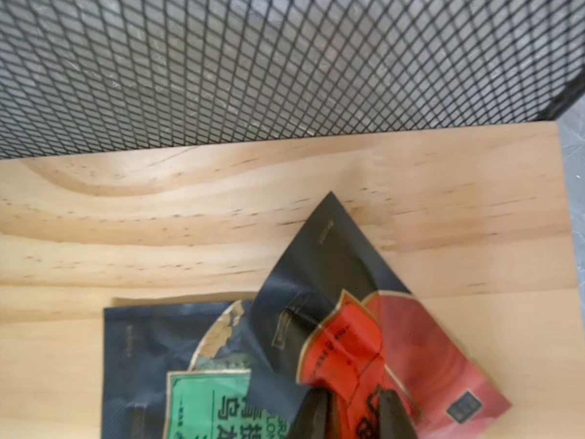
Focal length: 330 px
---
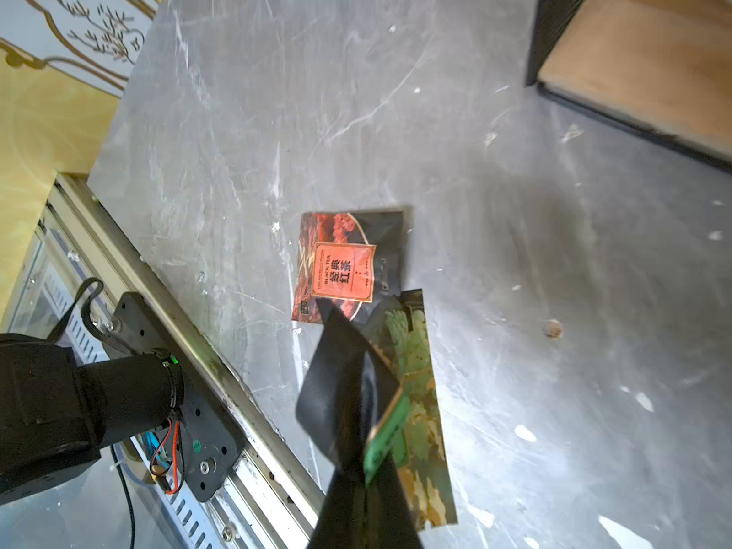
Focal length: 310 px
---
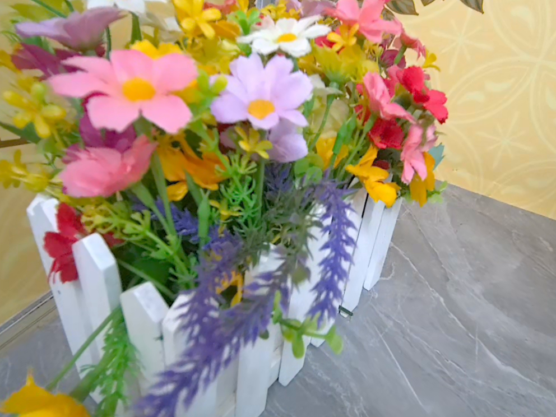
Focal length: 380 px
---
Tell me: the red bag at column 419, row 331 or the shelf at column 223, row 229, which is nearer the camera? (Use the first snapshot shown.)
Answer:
Comparing the red bag at column 419, row 331 and the shelf at column 223, row 229, the smaller distance from the camera belongs to the red bag.
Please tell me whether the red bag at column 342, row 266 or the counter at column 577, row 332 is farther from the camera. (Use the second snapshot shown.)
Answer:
From the camera's viewpoint, the farther of the red bag at column 342, row 266 and the counter at column 577, row 332 is the red bag.
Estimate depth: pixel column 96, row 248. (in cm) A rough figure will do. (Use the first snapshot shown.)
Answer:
The estimated depth of pixel column 96, row 248 from the camera is 13 centimetres.
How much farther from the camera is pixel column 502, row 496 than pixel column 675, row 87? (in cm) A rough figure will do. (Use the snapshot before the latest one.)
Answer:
Measured from the camera, pixel column 502, row 496 sits behind pixel column 675, row 87 by 3 centimetres.
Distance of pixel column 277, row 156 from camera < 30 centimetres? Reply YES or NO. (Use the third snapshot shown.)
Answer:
YES
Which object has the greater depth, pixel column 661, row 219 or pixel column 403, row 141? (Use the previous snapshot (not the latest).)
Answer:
Looking at pixel column 661, row 219 and pixel column 403, row 141, the one further back is pixel column 403, row 141.
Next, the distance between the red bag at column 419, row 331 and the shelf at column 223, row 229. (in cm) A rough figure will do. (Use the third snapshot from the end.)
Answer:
The distance separating the red bag at column 419, row 331 and the shelf at column 223, row 229 is roughly 8 centimetres.
